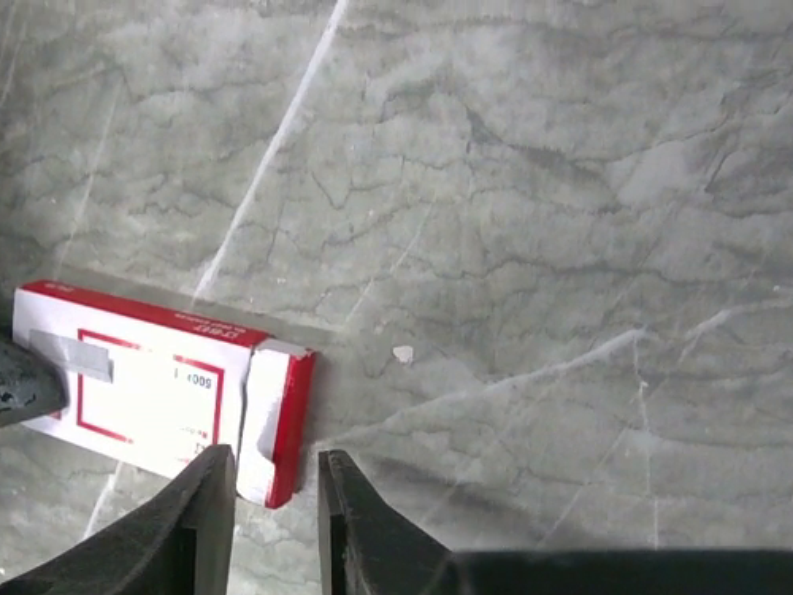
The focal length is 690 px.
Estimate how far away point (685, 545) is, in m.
0.135
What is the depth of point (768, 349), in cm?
12.1
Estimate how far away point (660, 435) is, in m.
0.132
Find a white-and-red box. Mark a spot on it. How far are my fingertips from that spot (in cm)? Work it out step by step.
Where the fingertips would meet: at (276, 464), depth ~ 14.9 cm
White-and-red box: at (165, 368), depth ~ 16.4 cm
Ahead = object depth - fingertip depth = 16.4 - 14.9 = 1.5 cm
Right of the fingertips ~ -2.7 cm
Down from the fingertips ~ -2.1 cm
Total distance = sqrt(ahead**2 + right**2 + down**2) = sqrt(1.5**2 + (-2.7)**2 + (-2.1)**2) = 3.7 cm
